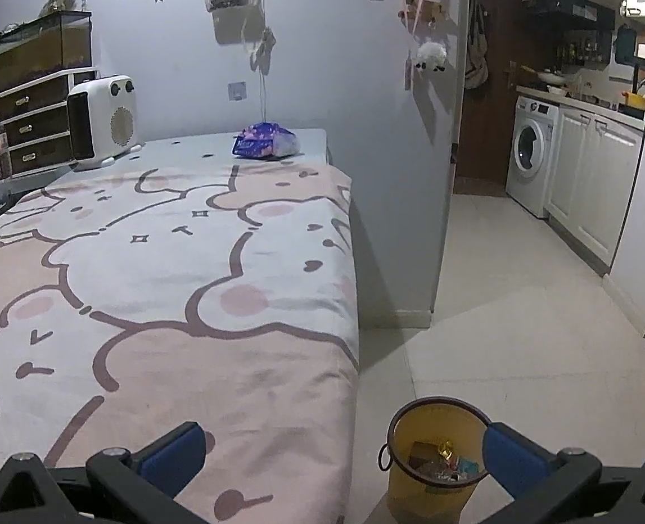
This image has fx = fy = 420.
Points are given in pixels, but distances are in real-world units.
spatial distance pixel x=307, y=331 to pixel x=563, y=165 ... 2.6 m
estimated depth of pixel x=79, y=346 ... 0.3 m
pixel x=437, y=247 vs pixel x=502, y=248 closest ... Pixel x=437, y=247
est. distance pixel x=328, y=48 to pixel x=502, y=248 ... 1.6 m
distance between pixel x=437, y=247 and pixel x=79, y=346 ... 1.3 m
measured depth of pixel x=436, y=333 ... 1.6 m
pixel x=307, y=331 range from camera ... 0.3 m
